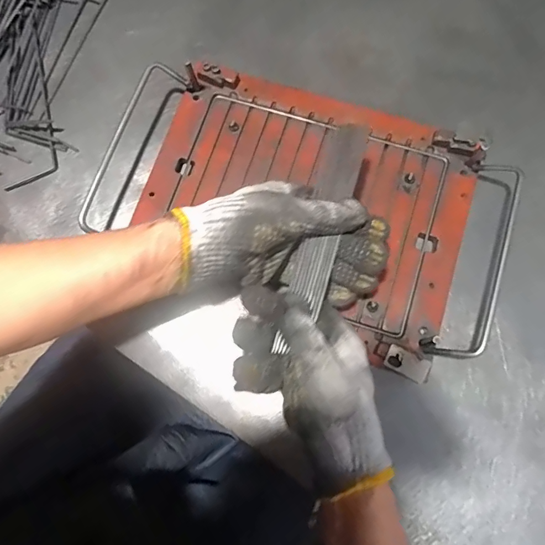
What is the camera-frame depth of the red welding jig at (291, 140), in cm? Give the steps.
Opposite edges: (120, 117), (498, 288)
Physical size parallel to the image plane ≈ 39.2 cm
Size in pixels = √((498 − 120)² + (288 − 117)²) = 415 px
Focal length ≈ 440 px
Distance from the camera = focal length × physical size ÷ size in pixels = 440 × 39.2 ÷ 415 = 41.6 cm
